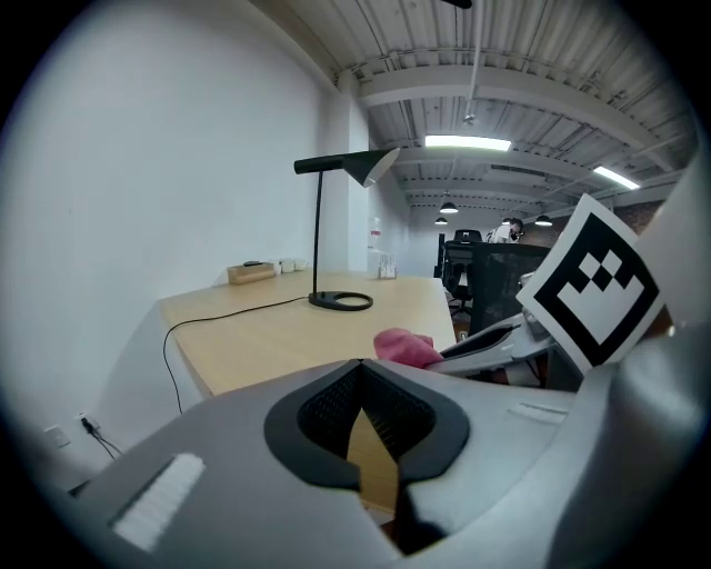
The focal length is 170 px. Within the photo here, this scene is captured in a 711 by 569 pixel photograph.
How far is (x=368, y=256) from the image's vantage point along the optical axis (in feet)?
6.821

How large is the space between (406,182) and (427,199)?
792 millimetres

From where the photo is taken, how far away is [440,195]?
421.1 cm

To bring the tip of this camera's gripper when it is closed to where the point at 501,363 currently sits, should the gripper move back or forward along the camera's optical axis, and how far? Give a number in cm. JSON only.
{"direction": "back", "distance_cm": 2.6}

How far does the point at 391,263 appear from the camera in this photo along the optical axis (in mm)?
918

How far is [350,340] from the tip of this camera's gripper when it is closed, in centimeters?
22.6

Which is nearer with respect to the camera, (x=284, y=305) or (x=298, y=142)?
(x=284, y=305)

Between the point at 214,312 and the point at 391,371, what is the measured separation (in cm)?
54.2

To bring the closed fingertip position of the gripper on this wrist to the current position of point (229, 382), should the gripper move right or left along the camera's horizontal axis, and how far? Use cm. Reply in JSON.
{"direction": "left", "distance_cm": 18.9}

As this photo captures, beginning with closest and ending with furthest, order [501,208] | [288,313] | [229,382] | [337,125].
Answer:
[229,382] < [288,313] < [337,125] < [501,208]

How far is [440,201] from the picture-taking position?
13.997 feet

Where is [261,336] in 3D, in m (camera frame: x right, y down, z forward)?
(-0.202, 0.117, 0.321)

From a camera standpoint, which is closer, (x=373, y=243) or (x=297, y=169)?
(x=297, y=169)

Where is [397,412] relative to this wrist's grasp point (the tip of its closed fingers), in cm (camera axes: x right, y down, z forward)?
(1.3, 1.5, -3.7)

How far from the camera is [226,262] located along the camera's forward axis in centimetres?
75.6

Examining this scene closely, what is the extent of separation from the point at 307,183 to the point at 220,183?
2.386ft

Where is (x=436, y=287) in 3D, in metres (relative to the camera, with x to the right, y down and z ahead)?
(0.382, 0.029, 0.763)

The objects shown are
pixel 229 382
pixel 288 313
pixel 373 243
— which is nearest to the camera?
pixel 229 382

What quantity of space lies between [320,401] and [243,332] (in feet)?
1.150

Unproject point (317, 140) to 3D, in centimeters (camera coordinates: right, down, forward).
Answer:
(-35.4, -126.9, 123.3)

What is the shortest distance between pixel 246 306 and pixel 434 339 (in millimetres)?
541

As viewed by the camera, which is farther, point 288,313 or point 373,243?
point 373,243

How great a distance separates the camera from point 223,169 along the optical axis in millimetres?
642

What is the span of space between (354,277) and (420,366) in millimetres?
803

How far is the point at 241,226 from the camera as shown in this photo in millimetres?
813

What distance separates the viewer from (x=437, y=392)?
0.212 feet

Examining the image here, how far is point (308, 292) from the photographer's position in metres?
0.643
